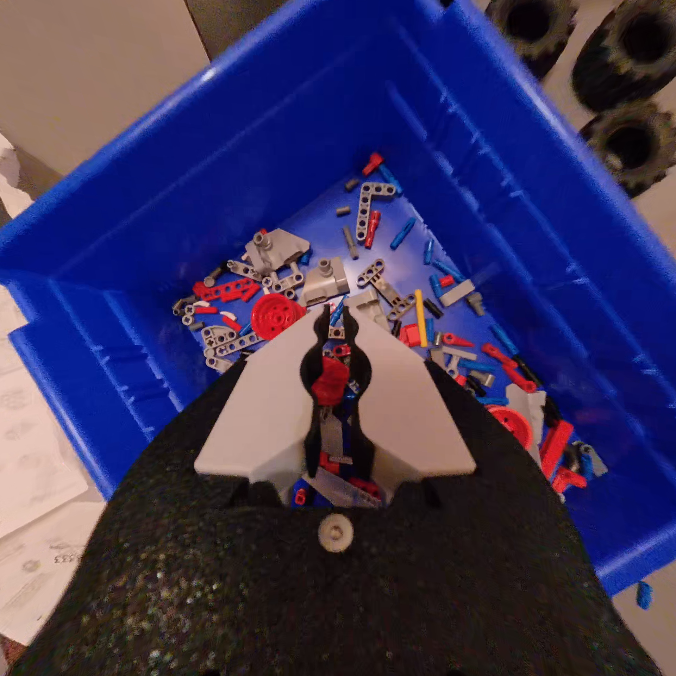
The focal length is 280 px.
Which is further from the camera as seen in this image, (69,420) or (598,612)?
(69,420)

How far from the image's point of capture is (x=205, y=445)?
0.226 feet

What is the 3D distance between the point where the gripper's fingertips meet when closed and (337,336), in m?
0.045

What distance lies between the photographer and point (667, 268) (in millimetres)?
94

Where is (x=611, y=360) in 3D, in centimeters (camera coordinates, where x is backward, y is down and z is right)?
(-13.2, 1.0, 12.8)

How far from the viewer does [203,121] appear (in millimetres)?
117

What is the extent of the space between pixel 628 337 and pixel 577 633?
125mm

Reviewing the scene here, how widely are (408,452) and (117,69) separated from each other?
335 mm

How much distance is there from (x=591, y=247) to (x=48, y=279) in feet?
0.782

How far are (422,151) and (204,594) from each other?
194 mm

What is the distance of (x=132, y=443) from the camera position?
12.4cm

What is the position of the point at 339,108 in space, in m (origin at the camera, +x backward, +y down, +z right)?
(-0.149, -0.121, 0.001)

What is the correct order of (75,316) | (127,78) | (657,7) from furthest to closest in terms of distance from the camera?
(127,78) > (657,7) > (75,316)

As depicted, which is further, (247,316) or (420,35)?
(247,316)

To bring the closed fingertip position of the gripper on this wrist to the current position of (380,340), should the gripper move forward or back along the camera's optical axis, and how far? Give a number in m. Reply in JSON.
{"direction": "back", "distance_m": 0.045}

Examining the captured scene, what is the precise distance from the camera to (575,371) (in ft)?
0.510

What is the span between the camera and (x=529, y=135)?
0.105 meters

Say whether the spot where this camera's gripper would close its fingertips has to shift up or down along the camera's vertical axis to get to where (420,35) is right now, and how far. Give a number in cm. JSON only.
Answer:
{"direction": "up", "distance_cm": 11.2}

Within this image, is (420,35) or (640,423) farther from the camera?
(640,423)

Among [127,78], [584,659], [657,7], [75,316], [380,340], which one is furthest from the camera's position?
[127,78]

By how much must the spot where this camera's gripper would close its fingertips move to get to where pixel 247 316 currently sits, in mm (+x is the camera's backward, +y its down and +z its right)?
(-55, -1, -66)

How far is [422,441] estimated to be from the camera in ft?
0.232

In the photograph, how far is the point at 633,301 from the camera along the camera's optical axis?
4.27 inches

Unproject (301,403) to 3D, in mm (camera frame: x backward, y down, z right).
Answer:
(-80, 19, -10)

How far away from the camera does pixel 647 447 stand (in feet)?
0.469

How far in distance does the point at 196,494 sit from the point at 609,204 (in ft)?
0.490

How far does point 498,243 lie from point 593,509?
0.168 metres
